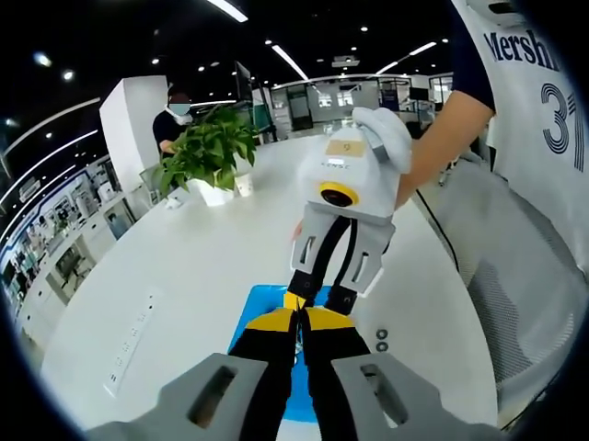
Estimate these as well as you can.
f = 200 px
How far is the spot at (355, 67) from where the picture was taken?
around 429.1 cm

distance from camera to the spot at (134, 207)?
around 226.2 cm

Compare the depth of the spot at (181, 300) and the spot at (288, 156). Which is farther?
the spot at (288, 156)

